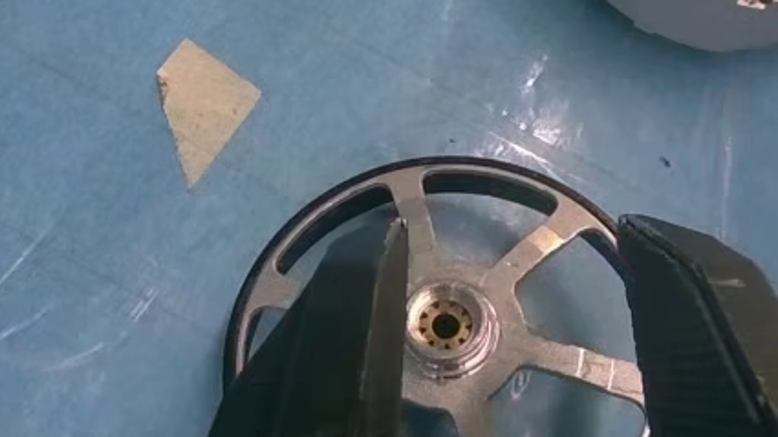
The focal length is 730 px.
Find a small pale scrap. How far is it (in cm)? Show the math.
Position in the image: (205, 103)
Opposite edges: (160, 88), (228, 140)
Size in pixels = sqrt((228 - 160)^2 + (140 - 88)^2) = 86 px
Actual size ≈ 2.1 cm
Depth = focal length * actual size / size in pixels = 730 * 2.1 / 86 = 17.8 cm
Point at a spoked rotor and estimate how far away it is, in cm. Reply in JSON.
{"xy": [449, 386], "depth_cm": 12.5}
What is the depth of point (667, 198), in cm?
18.1
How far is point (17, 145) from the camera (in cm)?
16.1
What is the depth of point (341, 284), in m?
0.08
